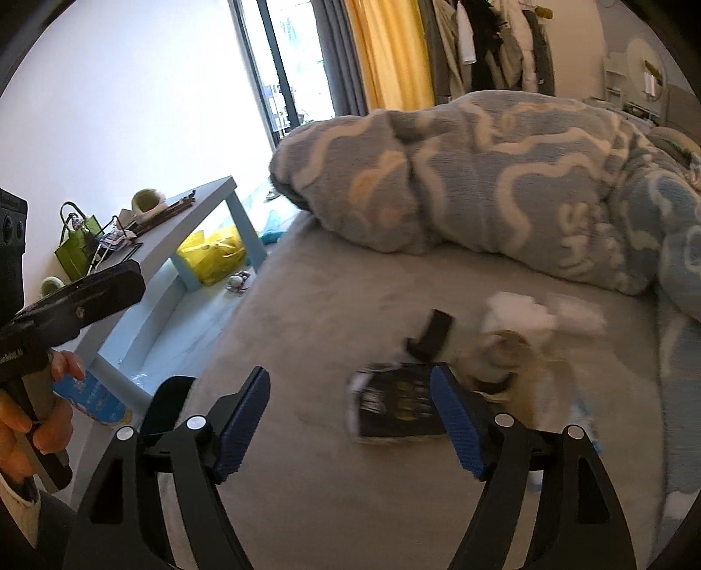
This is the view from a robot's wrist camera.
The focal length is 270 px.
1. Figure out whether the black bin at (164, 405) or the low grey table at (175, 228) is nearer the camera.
In this photo, of the low grey table at (175, 228) and the black bin at (164, 405), the one closer to the camera is the black bin.
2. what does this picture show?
a gripper's dark jaws reaching over a bed with a few small items scattered on it and a rumpled patterned blanket behind them.
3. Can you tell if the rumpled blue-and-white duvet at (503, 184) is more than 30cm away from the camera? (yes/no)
No.
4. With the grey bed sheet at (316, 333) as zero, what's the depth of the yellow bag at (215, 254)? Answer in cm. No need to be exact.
The distance from the camera to the yellow bag at (215, 254) exceeds that to the grey bed sheet at (316, 333) by 88cm.
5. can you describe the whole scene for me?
it's a bedroom seen from a gripper's camera, with a few small items, including a black packet and some crumpled white stuff, lying on a greyish bed sheet. a bunched-up grey-blue blanket with pale wavy lines sits at the back of the bed, and clothes hang behind it near a yellow curtain. on the left there's a desk with some things on it, and a hand is holding a black device at the edge.
